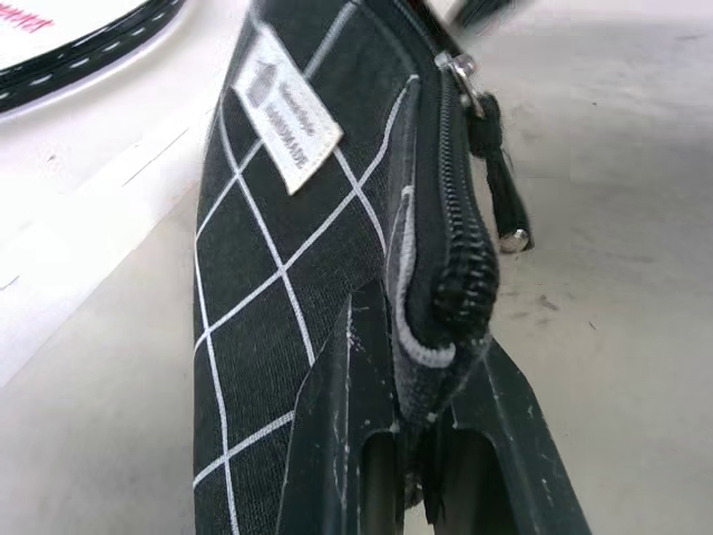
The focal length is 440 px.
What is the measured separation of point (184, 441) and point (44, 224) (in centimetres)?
14.1

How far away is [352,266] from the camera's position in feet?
0.343

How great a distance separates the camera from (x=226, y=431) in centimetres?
12.0

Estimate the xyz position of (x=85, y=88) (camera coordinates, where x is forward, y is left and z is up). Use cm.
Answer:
(29.0, 18.2, 12.0)

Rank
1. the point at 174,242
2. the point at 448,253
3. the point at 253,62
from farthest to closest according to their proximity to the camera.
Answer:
the point at 174,242 → the point at 253,62 → the point at 448,253

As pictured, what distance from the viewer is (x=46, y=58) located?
0.265m

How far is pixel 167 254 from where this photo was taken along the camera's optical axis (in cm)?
18.8

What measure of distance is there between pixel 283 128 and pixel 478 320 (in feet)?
0.348

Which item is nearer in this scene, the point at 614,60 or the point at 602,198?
the point at 602,198

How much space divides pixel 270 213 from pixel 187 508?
3.40 inches

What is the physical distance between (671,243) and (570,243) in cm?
3.8

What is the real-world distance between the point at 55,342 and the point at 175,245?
0.058m

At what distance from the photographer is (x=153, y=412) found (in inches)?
5.40

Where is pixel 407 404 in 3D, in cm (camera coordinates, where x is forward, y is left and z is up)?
(6.1, -0.7, -1.9)

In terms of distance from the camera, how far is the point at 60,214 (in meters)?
0.209

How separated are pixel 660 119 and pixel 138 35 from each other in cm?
32.7

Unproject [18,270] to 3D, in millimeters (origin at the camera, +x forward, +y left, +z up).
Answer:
(185, 144, -1)

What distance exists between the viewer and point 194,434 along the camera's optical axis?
5.15 inches

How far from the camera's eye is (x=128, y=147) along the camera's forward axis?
0.245 metres

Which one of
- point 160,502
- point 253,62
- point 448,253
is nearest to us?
point 448,253

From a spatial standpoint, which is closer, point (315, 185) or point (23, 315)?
point (315, 185)

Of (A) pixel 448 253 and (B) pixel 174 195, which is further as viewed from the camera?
(B) pixel 174 195

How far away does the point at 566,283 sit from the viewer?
16.2cm
